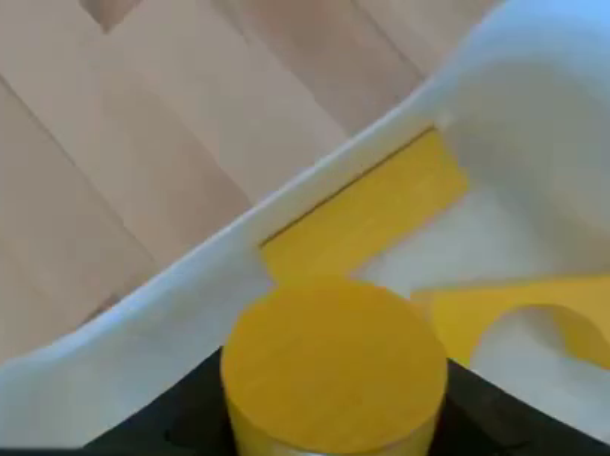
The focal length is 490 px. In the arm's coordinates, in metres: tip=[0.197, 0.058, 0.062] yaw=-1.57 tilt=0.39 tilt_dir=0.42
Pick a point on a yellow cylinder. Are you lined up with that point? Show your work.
Yellow cylinder: pixel (334, 356)
Where the gripper would land: (319, 352)
Offset right in the picture ≈ 0.005 m
Offset up in the picture ≈ 0.007 m
Picture right, in the arm's axes = (cos(yaw), sin(yaw)) = (cos(-1.57), sin(-1.57)) = (0.001, -1.000)
Picture up, in the arm's axes = (-sin(yaw), cos(yaw)) = (1.000, 0.001)
Move = offset right × picture right + offset up × picture up = 0.005 × (0.001, -1.000) + 0.007 × (1.000, 0.001) = (0.007, -0.005) m
New position = tip + move = (0.197, 0.058) + (0.007, -0.005) = (0.204, 0.053) m
Length of the move = √(0.007² + (-0.005)²) = 0.009 m
Lined up (within 0.02 m)? 0.009 < 0.02, so yes
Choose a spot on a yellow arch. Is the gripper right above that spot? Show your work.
Yellow arch: pixel (592, 303)
Where the gripper would land: (319, 352)
Offset right in the picture ≈ 0.085 m
Offset up in the picture ≈ 0.008 m
Picture right, in the arm's axes = (cos(yaw), sin(yaw)) = (cos(-1.57), sin(-1.57)) = (0.001, -1.000)
Picture up, in the arm's axes = (-sin(yaw), cos(yaw)) = (1.000, 0.001)
Move = offset right × picture right + offset up × picture up = 0.085 × (0.001, -1.000) + 0.008 × (1.000, 0.001) = (0.008, -0.085) m
New position = tip + move = (0.197, 0.058) + (0.008, -0.085) = (0.205, -0.027) m
Length of the move = √(0.008² + (-0.085)²) = 0.085 m
Lined up (within 0.02 m)? 0.085 ≥ 0.02, so no
